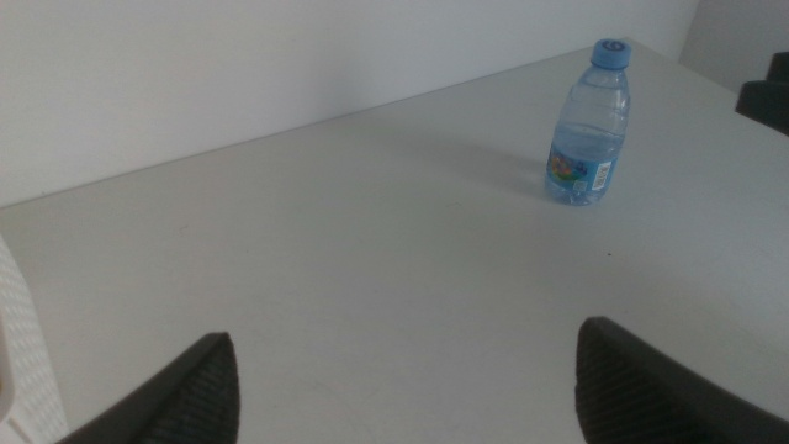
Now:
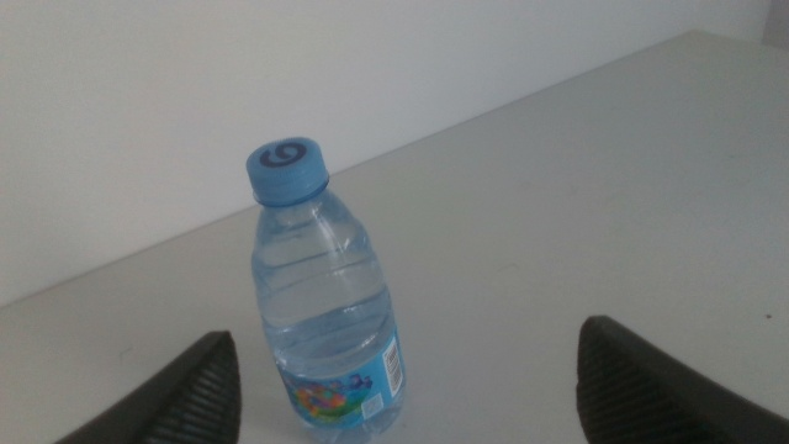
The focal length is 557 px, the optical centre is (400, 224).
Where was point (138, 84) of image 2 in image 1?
[192, 34]
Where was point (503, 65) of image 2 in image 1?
[470, 42]
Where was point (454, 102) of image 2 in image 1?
[428, 68]
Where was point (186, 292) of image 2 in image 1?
[216, 195]
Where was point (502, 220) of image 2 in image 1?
[452, 168]
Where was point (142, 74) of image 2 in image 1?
[196, 27]
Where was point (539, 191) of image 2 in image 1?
[482, 150]
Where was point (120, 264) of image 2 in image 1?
[159, 167]
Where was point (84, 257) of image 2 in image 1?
[132, 159]
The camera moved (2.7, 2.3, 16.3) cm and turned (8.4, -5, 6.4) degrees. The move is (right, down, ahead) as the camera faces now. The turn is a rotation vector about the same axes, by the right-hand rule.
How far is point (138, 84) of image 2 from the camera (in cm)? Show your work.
Match in image 1: (192, 34)
Lens distortion: small
Without the rotation = (192, 34) rotated by (-8.4, 5, -6.4) degrees = (238, 145)
Shift in x = 238 − 138 = 100 px
Pixels from centre = 238 − 400 = -162 px
Depth = (focal length × move right − pixels from centre × move ahead) / shift = (557 × 2.7 − (-162) × 16.3) / 100 = (1503.9 − (-2640.6)) / 100 = 4144.5 / 100 = 41.4 cm
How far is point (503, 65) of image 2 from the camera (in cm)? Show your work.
Match in image 1: (470, 42)
Lens distortion: small
Without the rotation = (470, 42) rotated by (-8.4, 5, -6.4) degrees = (501, 118)
Shift in y = 118 − 65 = 53 px
Pixels from centre = 118 − 224 = -106 px
Depth = (focal length × move down − pixels from centre × move ahead) / shift = (557 × 2.3 − (-106) × 16.3) / 53 = (1281.1 − (-1727.8)) / 53 = 3008.9 / 53 = 56.8 cm
